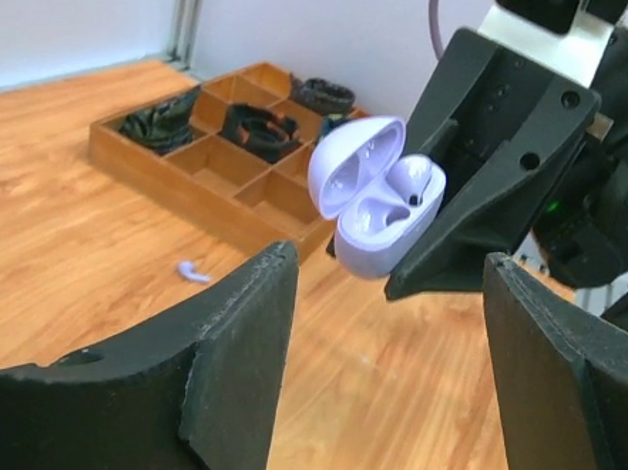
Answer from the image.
How far is the charging case at column 378, row 225 away from the earbud at column 410, row 175?
=> roughly 2.1 cm
How wide is the earbud at column 410, row 175 where the fingers would close on it?
=> It's about 1.4 cm across.
The earbud at column 410, row 175 is how far from the camera?
=> The earbud at column 410, row 175 sits about 18.9 cm away.
